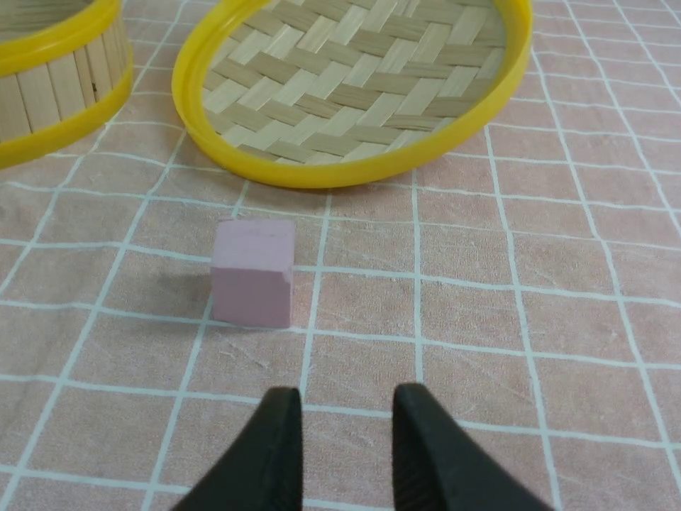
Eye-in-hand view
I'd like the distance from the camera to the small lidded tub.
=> Can't see any small lidded tub.
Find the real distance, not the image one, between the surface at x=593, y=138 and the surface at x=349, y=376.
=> About 10.2 in.
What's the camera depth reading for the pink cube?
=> About 10.3 in.
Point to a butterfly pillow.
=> Can't see any butterfly pillow.
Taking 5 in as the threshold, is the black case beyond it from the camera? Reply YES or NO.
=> No black case in this image.
